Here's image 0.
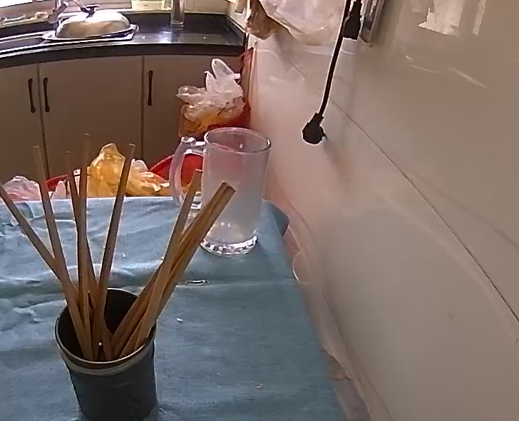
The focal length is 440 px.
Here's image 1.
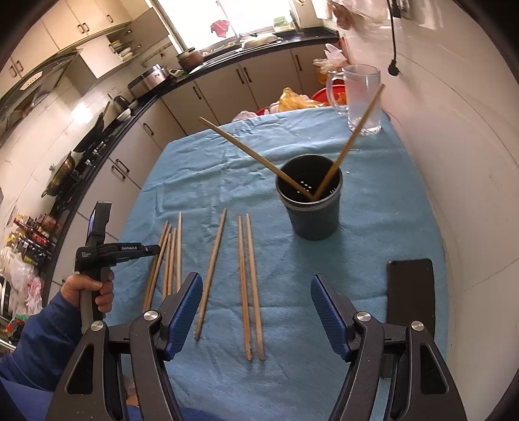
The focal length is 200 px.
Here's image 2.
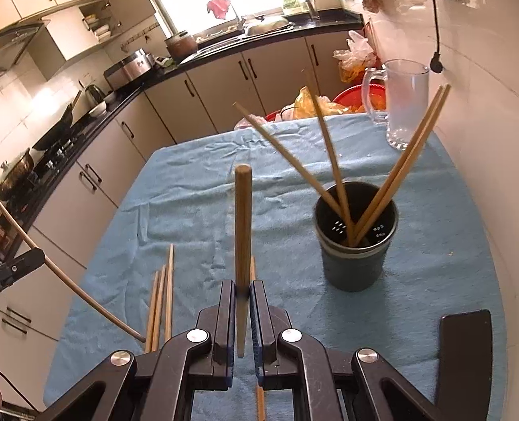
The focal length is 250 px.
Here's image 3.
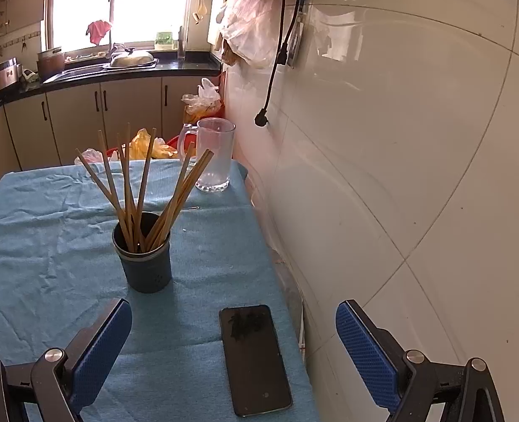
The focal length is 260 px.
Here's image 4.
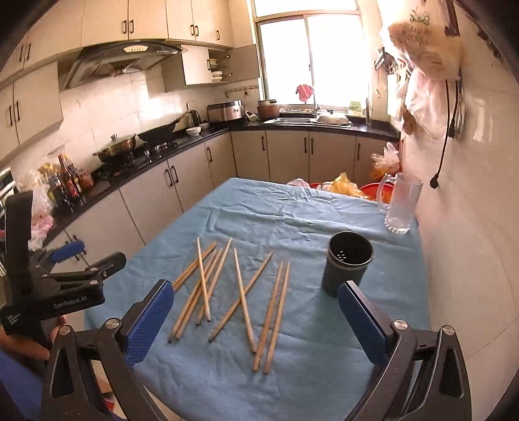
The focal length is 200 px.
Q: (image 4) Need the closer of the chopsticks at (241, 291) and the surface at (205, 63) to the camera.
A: the chopsticks at (241, 291)
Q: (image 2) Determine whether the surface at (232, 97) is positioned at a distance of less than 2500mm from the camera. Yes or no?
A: yes
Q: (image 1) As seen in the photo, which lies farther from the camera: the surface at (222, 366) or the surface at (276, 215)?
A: the surface at (276, 215)
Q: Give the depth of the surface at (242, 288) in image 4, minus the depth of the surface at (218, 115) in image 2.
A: -1177mm
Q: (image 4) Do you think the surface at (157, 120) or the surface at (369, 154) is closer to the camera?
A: the surface at (369, 154)
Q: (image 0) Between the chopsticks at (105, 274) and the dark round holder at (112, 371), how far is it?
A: ~76mm
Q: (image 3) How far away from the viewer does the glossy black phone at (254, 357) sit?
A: ~312mm
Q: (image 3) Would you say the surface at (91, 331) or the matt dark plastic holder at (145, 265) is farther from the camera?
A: the matt dark plastic holder at (145, 265)
